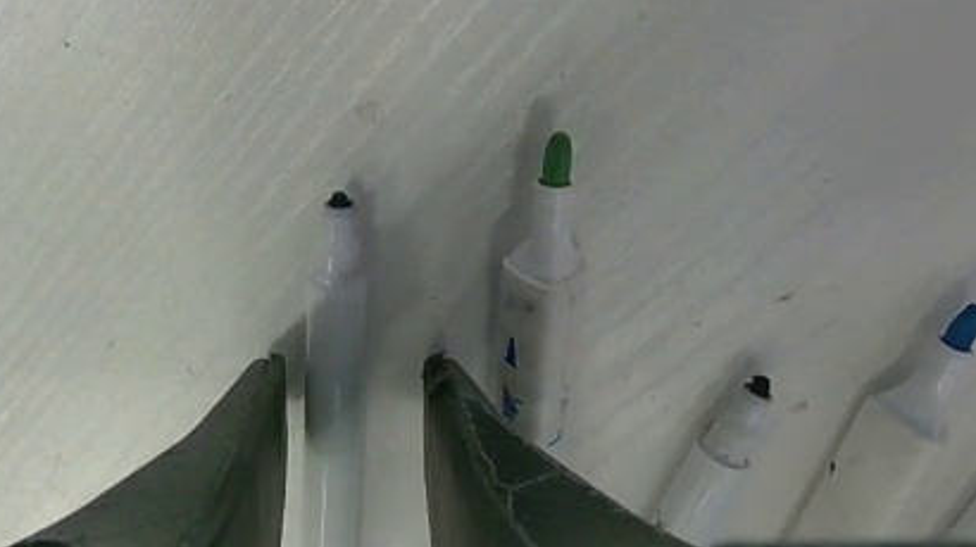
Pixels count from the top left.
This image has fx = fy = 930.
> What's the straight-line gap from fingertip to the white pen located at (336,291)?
It's 1.5 cm.
